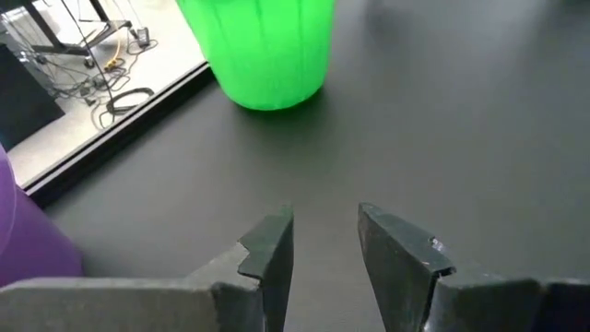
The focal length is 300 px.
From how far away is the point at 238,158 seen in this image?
27.6cm

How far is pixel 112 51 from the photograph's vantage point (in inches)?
100.90

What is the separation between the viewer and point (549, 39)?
1.144ft

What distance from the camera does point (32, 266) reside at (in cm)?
16.8

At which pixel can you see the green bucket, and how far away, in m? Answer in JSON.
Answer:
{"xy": [263, 51], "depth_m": 0.248}

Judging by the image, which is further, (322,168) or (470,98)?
(470,98)

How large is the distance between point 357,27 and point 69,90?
2479 mm

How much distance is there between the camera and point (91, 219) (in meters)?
0.249

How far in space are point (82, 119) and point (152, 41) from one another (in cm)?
105.4

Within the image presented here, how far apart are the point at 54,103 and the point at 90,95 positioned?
0.237 meters

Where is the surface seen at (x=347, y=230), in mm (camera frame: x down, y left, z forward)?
(44, -35, 214)

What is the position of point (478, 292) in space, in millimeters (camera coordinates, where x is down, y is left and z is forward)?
(19, -28, 46)

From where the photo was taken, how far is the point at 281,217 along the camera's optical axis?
3.60 inches

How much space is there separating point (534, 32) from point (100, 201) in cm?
51.3

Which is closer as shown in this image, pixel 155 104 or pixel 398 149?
pixel 398 149

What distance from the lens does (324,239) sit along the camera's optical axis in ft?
0.694

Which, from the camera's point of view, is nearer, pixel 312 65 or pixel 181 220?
pixel 181 220

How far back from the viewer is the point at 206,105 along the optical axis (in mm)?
338
